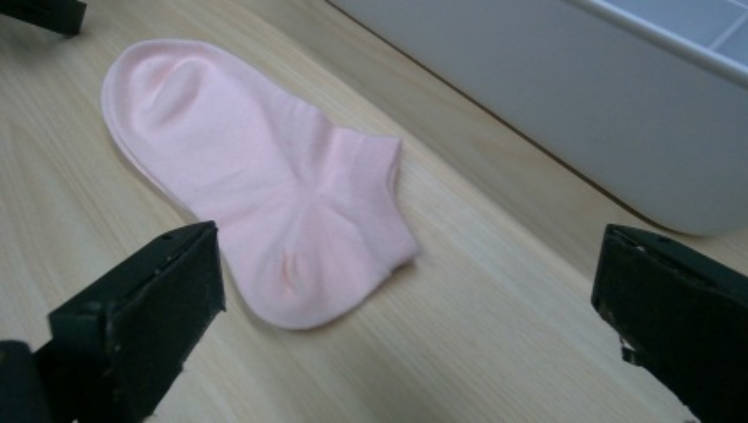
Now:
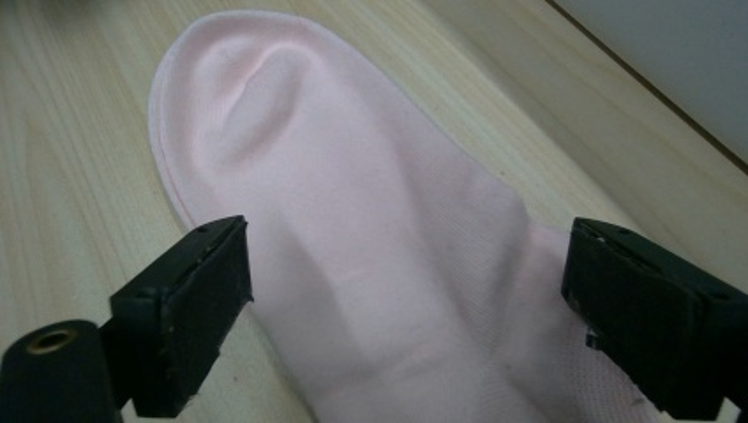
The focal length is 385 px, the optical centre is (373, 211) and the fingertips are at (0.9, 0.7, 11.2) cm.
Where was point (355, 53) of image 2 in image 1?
[233, 58]
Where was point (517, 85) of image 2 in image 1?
[338, 68]
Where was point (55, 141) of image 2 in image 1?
[33, 133]
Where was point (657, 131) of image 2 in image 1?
[418, 82]
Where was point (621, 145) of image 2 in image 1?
[398, 91]
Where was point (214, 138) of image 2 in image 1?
[146, 113]
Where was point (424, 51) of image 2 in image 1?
[281, 56]
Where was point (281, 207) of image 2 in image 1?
[193, 144]
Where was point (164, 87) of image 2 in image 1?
[110, 90]
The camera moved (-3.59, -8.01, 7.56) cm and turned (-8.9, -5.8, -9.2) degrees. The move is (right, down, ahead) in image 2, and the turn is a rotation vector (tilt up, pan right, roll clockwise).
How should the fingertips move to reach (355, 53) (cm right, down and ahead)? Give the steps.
Same point in image 1: (233, 58)
Lens distortion: small
Corrected for the turn = (233, 58) rotated by (8.9, 5.8, 9.2) degrees = (298, -30)
Parallax in y = -30 - 53 = -83 px
Pixels from centre = -30 - 211 = -241 px
Depth = (focal length · move down - pixels from centre · move ahead) / parallax = (385 · (-8.01) - (-241) · 7.56) / (-83) = (-3083.85 - (-1821.96)) / (-83) = -1261.89 / (-83) = 15.2 cm
Right of the camera = (x - centre x) · depth / focal length = (355 - 373) · 15.2 / 385 = -0.7 cm
Down from the camera = (y - centre y) · depth / focal length = (53 - 211) · 15.2 / 385 = -6.2 cm
From the fingertips = (right, down, depth) - fingertips = (-0.7, -6.2, 15.2) - (0.9, 0.7, 11.2) = (-1.6, -6.9, 4.0) cm
Between the fingers? no
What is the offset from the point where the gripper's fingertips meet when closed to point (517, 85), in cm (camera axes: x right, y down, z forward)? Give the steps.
Same point in image 1: (338, 68)
Lens distortion: small
Corrected for the turn = (338, 68) rotated by (8.9, 5.8, 9.2) degrees = (406, -5)
Parallax in x = 406 - 517 = -111 px
Pixels from centre = 406 - 373 = 33 px
Depth = (focal length · move right - pixels from centre · move ahead) / parallax = (385 · (-3.59) - 33 · 7.56) / (-111) = (-1382.15 - 249.48) / (-111) = -1631.63 / (-111) = 14.7 cm
Right of the camera = (x - centre x) · depth / focal length = (517 - 373) · 14.7 / 385 = 5.5 cm
Down from the camera = (y - centre y) · depth / focal length = (85 - 211) · 14.7 / 385 = -4.8 cm
From the fingertips = (right, down, depth) - fingertips = (5.5, -4.8, 14.7) - (0.9, 0.7, 11.2) = (4.6, -5.5, 3.5) cm
Between the fingers? no
